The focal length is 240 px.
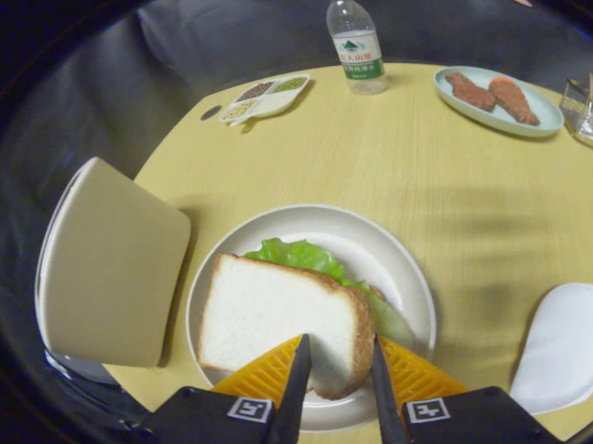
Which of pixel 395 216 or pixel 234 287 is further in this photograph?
pixel 395 216

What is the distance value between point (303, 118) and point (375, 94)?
122mm

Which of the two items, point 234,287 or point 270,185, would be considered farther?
point 270,185

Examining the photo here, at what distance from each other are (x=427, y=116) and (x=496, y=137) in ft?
0.32

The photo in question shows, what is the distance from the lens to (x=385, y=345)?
0.11 metres

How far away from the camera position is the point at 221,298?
16.0 cm

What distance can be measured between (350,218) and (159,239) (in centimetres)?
20.5

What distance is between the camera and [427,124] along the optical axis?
25.3 cm

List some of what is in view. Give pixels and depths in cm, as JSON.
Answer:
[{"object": "leafy greens", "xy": [305, 256], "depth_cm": 17.6}, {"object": "bread slice", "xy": [271, 312], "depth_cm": 14.3}, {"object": "plate", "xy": [387, 248], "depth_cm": 16.6}]

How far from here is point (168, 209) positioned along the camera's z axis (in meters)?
0.26

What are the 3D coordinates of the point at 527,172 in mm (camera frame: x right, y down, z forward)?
(244, -75, 172)

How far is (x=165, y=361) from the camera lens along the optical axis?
0.723ft

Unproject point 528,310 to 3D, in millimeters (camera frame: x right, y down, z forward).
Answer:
(181, 78, 115)

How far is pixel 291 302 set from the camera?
0.461 ft

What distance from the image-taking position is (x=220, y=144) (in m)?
0.39

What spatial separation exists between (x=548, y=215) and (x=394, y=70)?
40.6cm

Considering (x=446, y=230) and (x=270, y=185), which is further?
(x=270, y=185)

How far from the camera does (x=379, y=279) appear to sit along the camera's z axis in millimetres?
171
